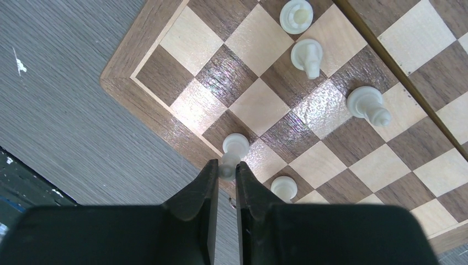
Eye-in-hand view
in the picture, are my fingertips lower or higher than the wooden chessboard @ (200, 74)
Lower
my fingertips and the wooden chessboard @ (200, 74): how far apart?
61 mm
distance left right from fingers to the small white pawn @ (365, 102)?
Right: 82 mm
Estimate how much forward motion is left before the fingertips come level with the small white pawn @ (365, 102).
22 mm
